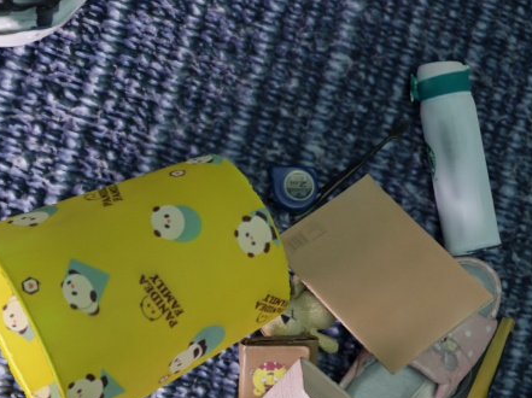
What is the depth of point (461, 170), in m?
1.248
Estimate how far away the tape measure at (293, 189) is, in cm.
123.7
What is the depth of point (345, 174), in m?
1.260
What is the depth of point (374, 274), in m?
1.207
